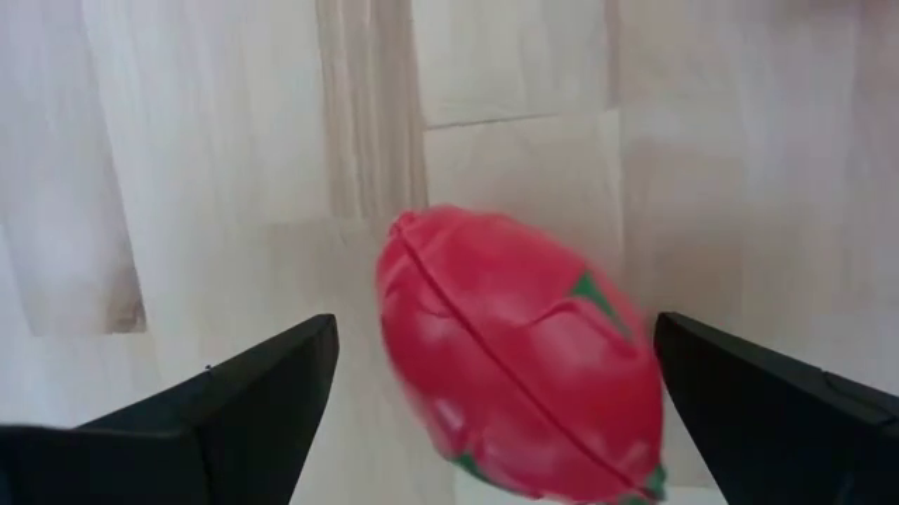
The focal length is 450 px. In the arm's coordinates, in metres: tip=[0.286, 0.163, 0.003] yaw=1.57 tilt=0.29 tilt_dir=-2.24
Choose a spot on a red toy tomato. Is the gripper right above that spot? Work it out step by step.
Red toy tomato: at (520, 349)
Going straight down, the gripper lands at: (494, 332)
Offset right in the image ≈ 0.009 m
Offset up in the image ≈ 0.009 m (measured parallel to the ground, though from here the point appears below the landing spot)
Image right, in the arm's axes = (cos(yaw), sin(yaw)) = (cos(1.57), sin(1.57)) = (0.001, 1.000)
Image up, in the arm's axes = (-sin(yaw), cos(yaw)) = (-1.000, 0.001)
Move = offset right × image right + offset up × image up = 0.009 × (0.001, 1.000) + 0.009 × (-1.000, 0.001) = (-0.009, 0.009) m
Goal = tip + move = (0.286, 0.163) + (-0.009, 0.009) = (0.277, 0.172) m
Length of the move = √((-0.009)² + 0.009²) = 0.013 m
Lined up (within 0.02 m)? 0.013 < 0.02, so yes
